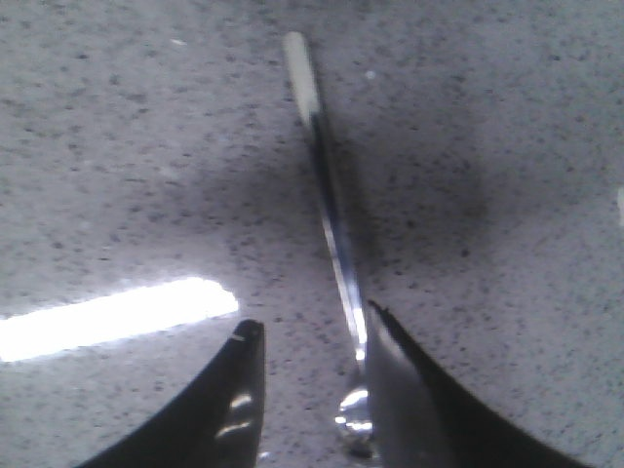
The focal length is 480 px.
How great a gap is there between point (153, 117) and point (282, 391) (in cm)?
12.1

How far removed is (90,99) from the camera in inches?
7.06

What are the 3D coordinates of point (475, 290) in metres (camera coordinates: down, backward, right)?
(0.028, -0.203, 0.070)

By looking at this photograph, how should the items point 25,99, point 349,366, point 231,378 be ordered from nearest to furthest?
point 231,378
point 25,99
point 349,366

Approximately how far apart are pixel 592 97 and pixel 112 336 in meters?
0.22

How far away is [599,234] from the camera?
0.20 m

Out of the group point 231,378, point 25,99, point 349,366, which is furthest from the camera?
point 349,366

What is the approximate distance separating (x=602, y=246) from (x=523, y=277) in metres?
0.04

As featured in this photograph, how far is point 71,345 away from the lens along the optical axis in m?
0.19

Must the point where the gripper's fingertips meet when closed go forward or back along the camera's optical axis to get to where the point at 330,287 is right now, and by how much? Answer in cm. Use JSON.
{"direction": "forward", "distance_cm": 8.0}

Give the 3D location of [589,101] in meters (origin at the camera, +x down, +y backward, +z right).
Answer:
(-0.049, -0.198, 0.114)

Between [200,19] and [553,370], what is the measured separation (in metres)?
0.20

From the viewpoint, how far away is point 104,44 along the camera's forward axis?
0.18m

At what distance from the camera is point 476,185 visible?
0.20 m

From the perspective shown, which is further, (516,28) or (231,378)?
(516,28)

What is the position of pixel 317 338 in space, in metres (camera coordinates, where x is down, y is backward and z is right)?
(0.048, -0.199, 0.003)

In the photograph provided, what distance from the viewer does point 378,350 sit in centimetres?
9.9

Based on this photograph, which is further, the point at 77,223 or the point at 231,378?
the point at 77,223

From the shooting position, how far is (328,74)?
0.19m

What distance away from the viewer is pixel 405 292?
200 millimetres

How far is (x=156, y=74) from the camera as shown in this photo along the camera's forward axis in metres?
0.18

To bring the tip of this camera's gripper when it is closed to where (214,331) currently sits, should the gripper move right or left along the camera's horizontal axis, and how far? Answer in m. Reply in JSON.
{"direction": "left", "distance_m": 0.041}

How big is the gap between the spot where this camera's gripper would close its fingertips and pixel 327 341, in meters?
0.09

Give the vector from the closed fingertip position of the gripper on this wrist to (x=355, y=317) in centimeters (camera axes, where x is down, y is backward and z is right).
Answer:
(0.7, -8.2, 1.6)

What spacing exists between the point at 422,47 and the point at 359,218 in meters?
0.07

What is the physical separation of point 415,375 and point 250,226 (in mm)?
117

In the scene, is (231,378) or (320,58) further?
(320,58)
